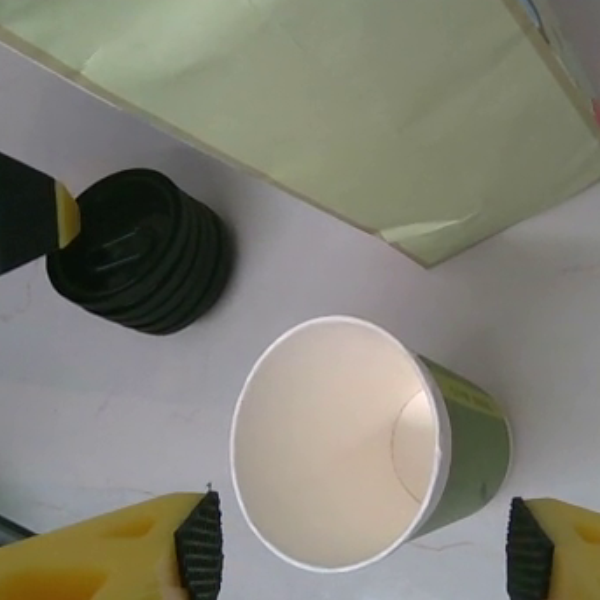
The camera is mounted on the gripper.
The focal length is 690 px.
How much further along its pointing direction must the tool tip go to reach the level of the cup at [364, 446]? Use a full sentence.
In the pointing direction, the distance still to close between the jaws and the cup at [364, 446] is 187 mm.

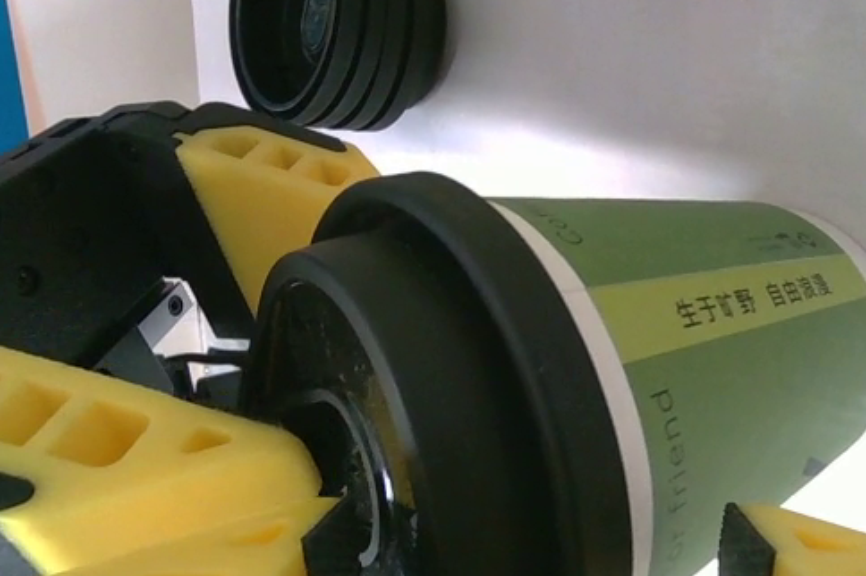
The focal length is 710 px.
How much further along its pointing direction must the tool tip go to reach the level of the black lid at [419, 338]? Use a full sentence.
In the pointing direction, the distance still to close between the jaws and the black lid at [419, 338] is 6 mm.

